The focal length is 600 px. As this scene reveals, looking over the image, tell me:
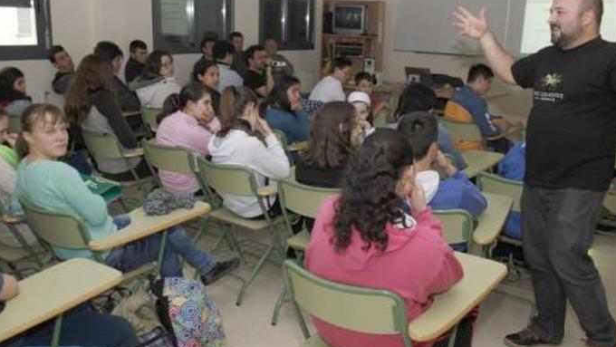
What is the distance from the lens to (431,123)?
2.56m

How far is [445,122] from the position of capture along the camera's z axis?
4.58 meters

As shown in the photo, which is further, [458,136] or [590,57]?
[458,136]

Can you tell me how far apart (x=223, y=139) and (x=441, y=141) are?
1284 millimetres

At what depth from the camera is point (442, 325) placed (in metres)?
1.68

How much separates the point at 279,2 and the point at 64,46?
3.37m

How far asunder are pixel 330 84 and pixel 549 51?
323 cm

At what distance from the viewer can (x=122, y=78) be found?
6.41m

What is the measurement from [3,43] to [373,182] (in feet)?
16.7

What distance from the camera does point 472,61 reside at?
316 inches

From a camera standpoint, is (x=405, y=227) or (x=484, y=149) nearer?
(x=405, y=227)

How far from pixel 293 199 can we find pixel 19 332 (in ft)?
4.87

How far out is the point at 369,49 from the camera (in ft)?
28.7

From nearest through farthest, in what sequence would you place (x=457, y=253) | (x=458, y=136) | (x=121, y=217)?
(x=457, y=253) < (x=121, y=217) < (x=458, y=136)

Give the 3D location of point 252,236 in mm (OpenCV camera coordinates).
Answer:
(-395, 442, 4247)

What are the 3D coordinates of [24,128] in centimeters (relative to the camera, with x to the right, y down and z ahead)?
(-118, -19, 244)

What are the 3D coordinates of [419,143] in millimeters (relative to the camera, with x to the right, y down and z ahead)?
(463, -124, 2517)

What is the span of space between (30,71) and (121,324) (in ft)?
14.8

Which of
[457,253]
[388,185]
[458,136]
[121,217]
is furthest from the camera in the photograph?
[458,136]

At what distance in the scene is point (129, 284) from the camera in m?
2.96

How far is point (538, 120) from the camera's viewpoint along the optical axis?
8.34 feet

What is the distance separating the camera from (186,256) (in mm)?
3042
